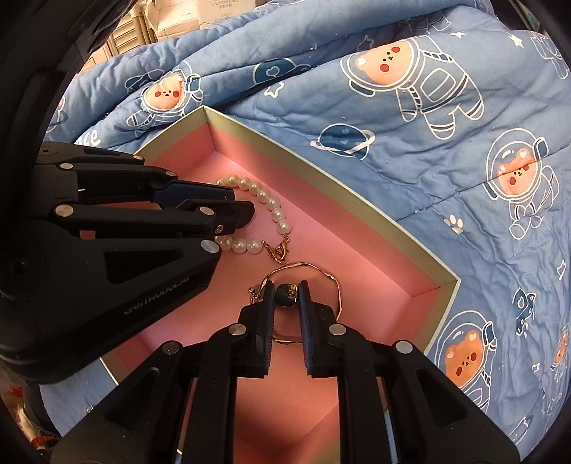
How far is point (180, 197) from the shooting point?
0.110 meters

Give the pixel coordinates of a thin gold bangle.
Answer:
[321, 273]

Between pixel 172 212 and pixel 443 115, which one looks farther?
pixel 443 115

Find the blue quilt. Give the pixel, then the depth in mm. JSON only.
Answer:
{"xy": [445, 178], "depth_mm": 145}

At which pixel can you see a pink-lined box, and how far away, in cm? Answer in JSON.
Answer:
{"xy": [321, 178], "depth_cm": 11.1}

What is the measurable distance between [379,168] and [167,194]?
0.524ft

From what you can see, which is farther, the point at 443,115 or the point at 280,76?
the point at 280,76

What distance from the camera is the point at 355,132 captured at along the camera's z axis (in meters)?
0.167

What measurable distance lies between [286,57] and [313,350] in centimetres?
20.4

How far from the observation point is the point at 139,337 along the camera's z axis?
0.111m

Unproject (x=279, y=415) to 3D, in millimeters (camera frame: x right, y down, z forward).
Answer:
(-3, 111, 97)

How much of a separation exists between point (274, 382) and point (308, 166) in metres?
0.124

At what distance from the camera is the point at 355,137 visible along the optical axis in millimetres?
171

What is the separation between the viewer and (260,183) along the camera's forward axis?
0.156 m

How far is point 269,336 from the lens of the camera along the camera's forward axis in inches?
2.97

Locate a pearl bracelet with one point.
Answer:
(274, 211)

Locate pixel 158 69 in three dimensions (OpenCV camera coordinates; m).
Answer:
(-0.132, -0.167, 0.153)

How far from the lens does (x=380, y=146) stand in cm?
16.3

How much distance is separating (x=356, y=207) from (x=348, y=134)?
0.321 ft

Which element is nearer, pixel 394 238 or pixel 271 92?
pixel 394 238

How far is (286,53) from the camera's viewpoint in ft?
0.461
